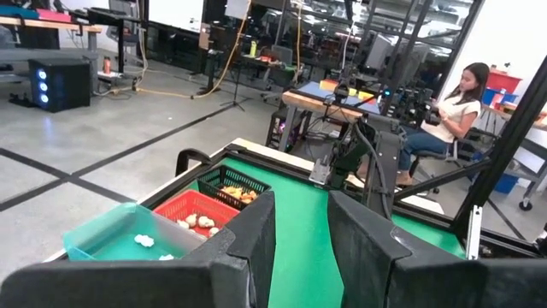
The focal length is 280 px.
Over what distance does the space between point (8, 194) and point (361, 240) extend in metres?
2.211

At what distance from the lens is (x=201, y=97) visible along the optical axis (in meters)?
4.466

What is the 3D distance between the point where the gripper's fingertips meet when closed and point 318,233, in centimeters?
57.5

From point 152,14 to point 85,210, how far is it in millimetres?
3925

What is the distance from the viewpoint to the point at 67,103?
2.808 meters

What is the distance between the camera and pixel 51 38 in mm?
2843

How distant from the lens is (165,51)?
518.0 centimetres

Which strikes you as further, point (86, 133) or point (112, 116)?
point (112, 116)

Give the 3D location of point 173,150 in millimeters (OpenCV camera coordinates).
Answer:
(-964, -63, 2608)

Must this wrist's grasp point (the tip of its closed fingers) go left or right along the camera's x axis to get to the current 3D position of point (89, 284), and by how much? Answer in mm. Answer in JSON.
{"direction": "left", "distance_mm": 35}

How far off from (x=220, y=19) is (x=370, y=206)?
444.5 centimetres

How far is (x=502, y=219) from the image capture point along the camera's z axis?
2779 millimetres

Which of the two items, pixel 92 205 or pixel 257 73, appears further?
pixel 257 73

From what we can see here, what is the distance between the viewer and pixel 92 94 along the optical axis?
3291 mm

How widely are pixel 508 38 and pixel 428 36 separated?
3.036 feet

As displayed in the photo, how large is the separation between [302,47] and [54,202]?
3781 mm

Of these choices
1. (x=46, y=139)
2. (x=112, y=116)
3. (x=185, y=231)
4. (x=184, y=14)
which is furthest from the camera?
(x=184, y=14)

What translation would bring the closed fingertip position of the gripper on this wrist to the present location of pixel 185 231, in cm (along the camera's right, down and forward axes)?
(-16.4, 10.8, 36.1)

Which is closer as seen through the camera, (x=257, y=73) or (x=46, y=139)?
(x=46, y=139)

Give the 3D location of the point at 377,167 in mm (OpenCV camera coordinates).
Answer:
(172, 18, 470)

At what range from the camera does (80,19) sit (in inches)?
119.27

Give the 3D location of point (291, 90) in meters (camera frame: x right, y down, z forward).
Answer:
(0.120, -0.539, 2.250)

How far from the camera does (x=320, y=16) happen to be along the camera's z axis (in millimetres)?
4164

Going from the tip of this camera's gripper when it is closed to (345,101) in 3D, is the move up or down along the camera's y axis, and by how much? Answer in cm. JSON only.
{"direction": "up", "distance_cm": 47.9}

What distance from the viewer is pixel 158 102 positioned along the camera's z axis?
12.316ft

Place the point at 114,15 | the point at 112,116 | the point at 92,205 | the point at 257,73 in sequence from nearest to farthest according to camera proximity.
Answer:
the point at 92,205, the point at 112,116, the point at 114,15, the point at 257,73

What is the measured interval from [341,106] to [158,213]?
1.854 meters
